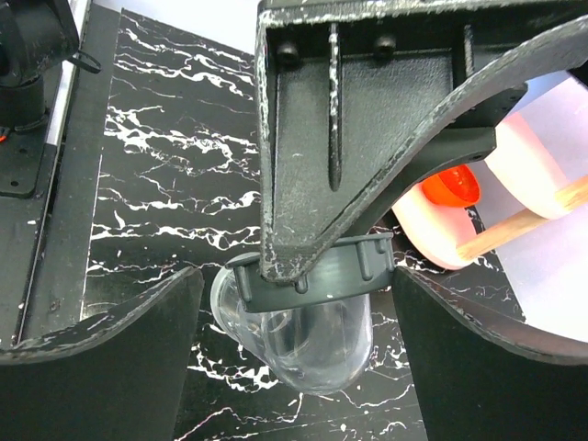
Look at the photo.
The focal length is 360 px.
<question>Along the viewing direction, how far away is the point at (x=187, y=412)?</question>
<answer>Depth: 0.319 m.</answer>
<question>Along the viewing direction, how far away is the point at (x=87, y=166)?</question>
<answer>Depth: 0.393 m.</answer>
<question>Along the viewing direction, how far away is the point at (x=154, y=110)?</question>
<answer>Depth: 0.471 m.</answer>
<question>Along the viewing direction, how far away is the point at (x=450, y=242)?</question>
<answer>Depth: 0.598 m.</answer>
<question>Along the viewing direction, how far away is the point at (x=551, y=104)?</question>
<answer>Depth: 0.643 m.</answer>
